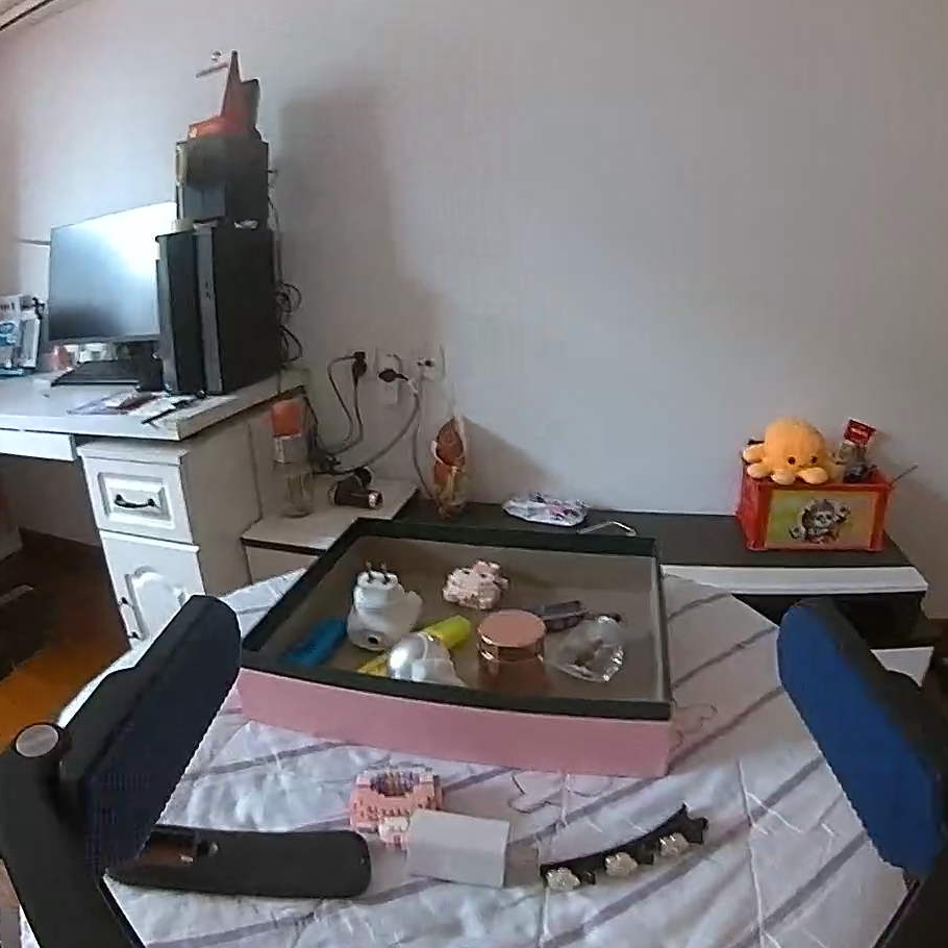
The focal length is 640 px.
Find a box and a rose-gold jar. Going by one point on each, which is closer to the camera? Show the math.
Box: pixel (844, 518), depth ≈ 123.6 cm
Rose-gold jar: pixel (508, 635), depth ≈ 40.2 cm
Compare the depths: 40.2 < 123.6
Answer: rose-gold jar
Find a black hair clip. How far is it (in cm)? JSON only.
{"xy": [682, 828], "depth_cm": 28.0}
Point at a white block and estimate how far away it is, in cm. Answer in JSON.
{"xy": [456, 847], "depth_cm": 25.5}
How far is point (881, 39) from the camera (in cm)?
116.2
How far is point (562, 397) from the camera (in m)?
1.50
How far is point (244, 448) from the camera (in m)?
1.32
